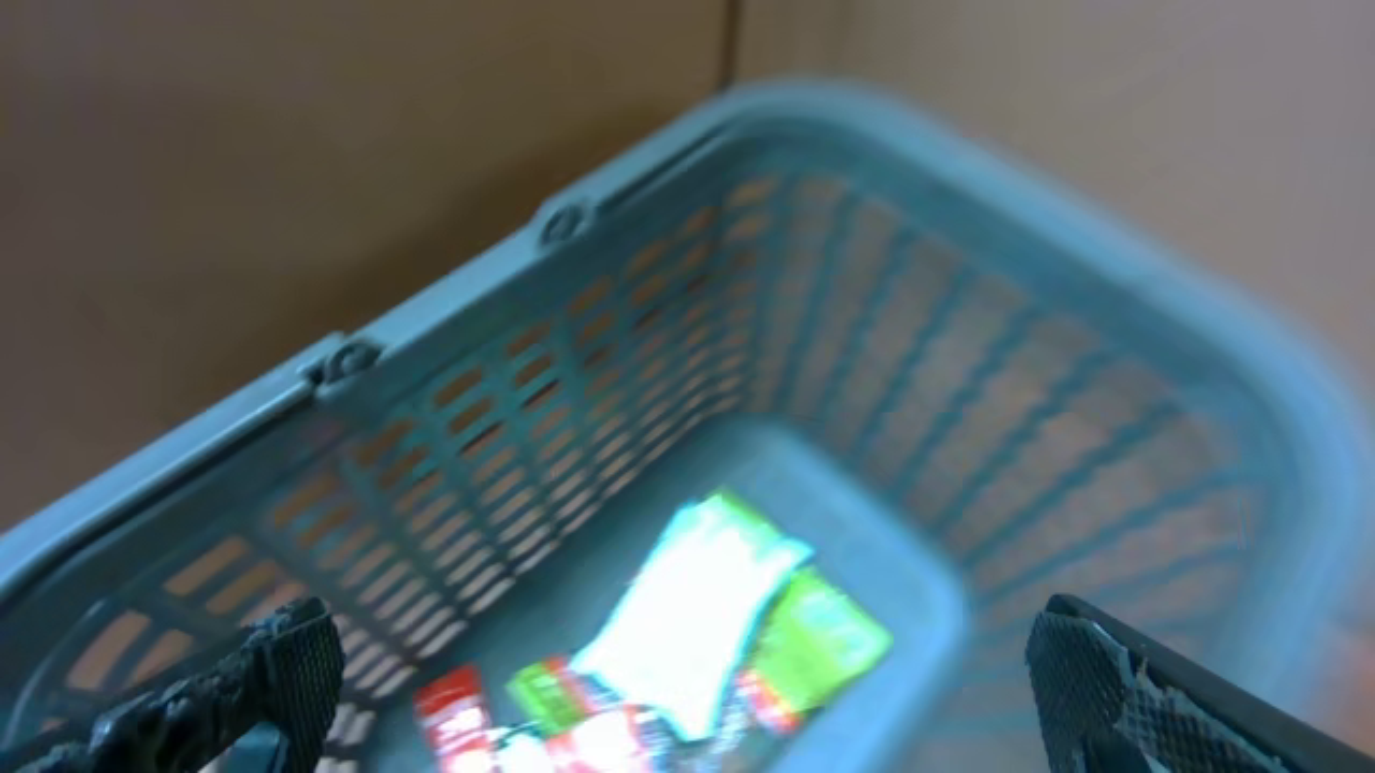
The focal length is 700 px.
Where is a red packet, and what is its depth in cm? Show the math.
Pixel: (452, 709)
Edge pixels: (426, 733), (489, 716)
Size in pixels = √((489 - 426)² + (733 - 716)²) = 65 px
Actual size ≈ 3.6 cm
Distance = focal length × actual size / size in pixels = 700 × 3.6 / 65 = 38.8 cm
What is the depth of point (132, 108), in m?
0.240
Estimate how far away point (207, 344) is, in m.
0.318
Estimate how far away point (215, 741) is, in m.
0.072
